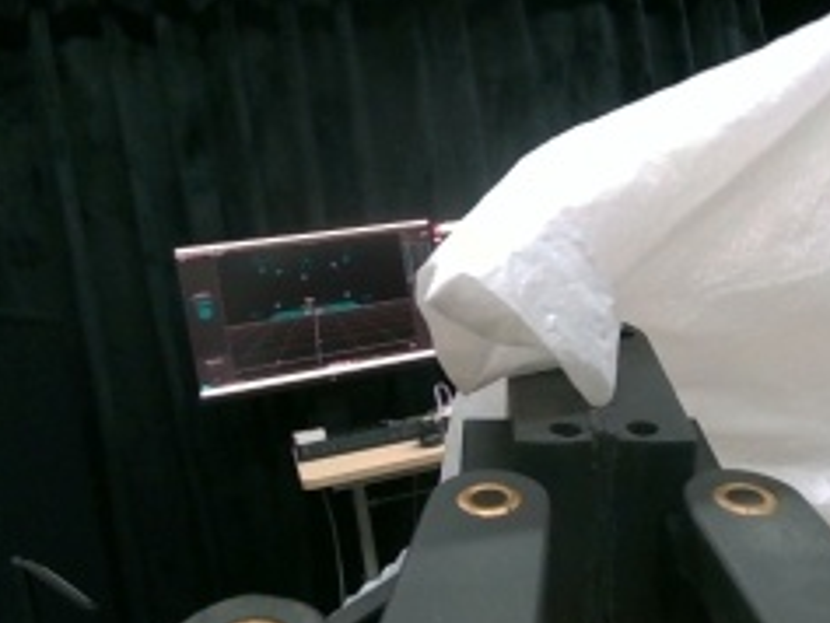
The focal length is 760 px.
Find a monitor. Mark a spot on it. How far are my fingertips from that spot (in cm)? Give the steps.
Where the fingertips would meet: pixel (565, 382), depth ≈ 11.2 cm
Monitor: pixel (299, 299), depth ≈ 176.2 cm
Forward = object depth - fingertip depth = 176.2 - 11.2 = 165.0 cm
Right of the fingertips ≈ -46.0 cm
Down from the fingertips ≈ -9.5 cm
Straight-line distance = √(forward² + right² + down²) = √(165.0² + (-46.0)² + (-9.5)²) = 171.6 cm
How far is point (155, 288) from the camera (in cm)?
189.7
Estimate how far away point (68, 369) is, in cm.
171.7
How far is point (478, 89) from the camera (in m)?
2.138
